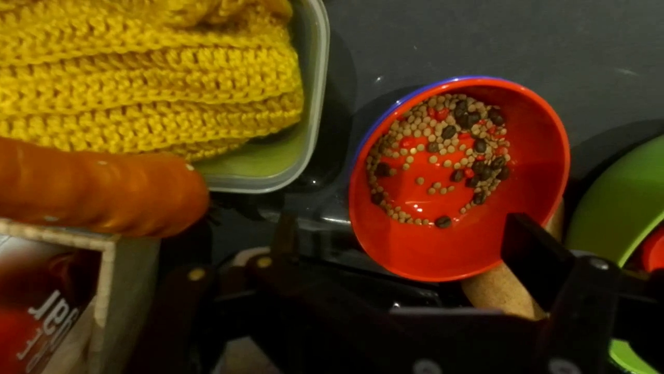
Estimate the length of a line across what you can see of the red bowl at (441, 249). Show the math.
True span: about 14.0 cm
Edges: (367, 252), (545, 100)
Span in pixels = sqrt((545 - 367)^2 + (252 - 100)^2) = 234 px
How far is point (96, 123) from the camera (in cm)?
18.0
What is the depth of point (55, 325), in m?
0.191
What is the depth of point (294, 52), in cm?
19.6
